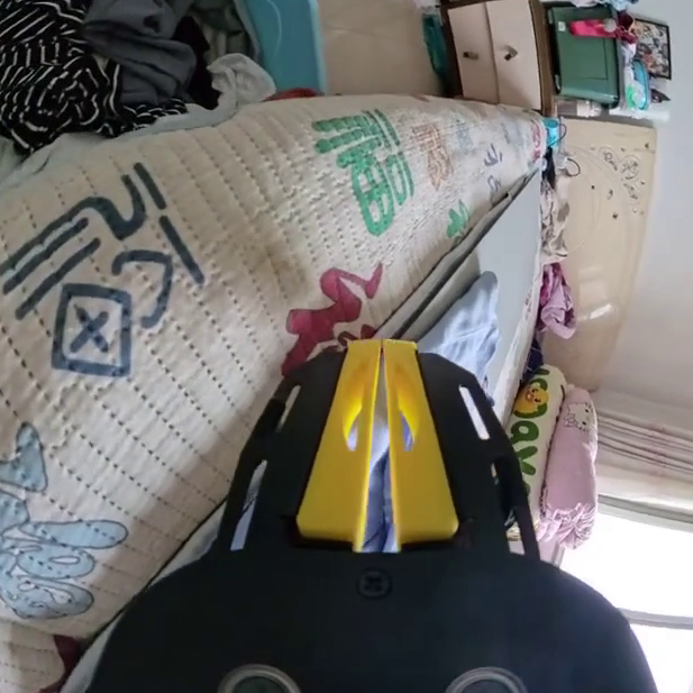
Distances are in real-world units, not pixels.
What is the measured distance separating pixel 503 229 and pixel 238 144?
567 mm

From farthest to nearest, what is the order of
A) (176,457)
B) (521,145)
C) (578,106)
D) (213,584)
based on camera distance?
(578,106), (521,145), (176,457), (213,584)

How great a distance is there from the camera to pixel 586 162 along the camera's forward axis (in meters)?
1.348

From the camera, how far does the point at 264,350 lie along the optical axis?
0.584 feet

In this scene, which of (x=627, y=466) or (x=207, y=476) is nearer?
(x=207, y=476)

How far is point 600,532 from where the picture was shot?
1671 millimetres

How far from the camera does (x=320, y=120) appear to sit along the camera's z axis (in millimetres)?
194

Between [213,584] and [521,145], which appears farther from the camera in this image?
[521,145]

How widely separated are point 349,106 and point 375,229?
4.54 inches

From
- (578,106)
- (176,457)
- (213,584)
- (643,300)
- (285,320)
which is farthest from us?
(643,300)

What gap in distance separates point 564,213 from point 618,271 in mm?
813

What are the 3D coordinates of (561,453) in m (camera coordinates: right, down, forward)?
(1.152, 0.599, 1.402)

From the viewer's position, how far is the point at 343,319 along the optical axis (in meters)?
0.238

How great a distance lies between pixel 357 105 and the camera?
232mm

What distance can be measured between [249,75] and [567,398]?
2.183 metres

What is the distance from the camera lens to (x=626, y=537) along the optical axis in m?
1.530

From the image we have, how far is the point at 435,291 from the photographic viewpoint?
0.341m

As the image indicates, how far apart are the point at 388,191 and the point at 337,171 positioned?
6.6 centimetres

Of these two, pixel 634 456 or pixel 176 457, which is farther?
pixel 634 456

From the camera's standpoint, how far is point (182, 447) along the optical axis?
0.142 meters

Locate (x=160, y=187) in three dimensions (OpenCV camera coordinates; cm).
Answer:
(-9.0, -7.3, 12.4)

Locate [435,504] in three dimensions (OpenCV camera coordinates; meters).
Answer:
(0.019, 0.036, 0.064)

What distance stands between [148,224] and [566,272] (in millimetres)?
2464
